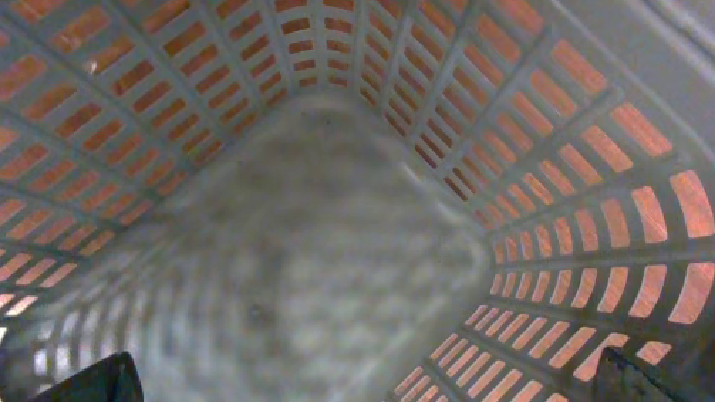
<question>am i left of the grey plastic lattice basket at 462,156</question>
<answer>yes</answer>
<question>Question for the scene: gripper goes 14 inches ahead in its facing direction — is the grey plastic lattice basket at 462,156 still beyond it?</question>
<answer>no</answer>
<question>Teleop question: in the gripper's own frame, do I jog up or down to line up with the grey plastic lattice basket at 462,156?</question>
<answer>down</answer>
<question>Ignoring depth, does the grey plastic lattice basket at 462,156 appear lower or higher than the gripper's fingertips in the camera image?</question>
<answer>higher</answer>
